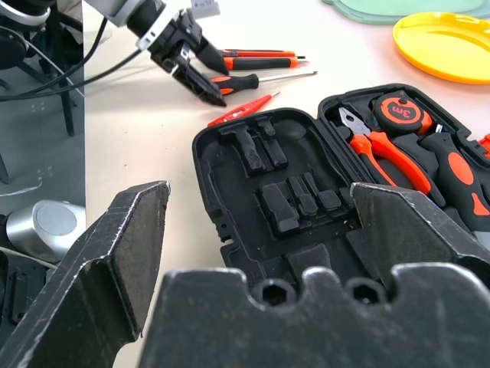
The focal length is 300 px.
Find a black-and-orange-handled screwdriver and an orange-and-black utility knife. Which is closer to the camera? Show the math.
Black-and-orange-handled screwdriver: at (233, 63), depth ≈ 42.5 cm
Orange-and-black utility knife: at (399, 115), depth ≈ 34.1 cm
Comparison: 34.1 < 42.5
Closer: orange-and-black utility knife
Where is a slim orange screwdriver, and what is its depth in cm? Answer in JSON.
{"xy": [249, 107], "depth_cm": 38.2}
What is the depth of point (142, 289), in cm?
7.2
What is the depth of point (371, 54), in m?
0.472
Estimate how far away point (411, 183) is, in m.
0.292
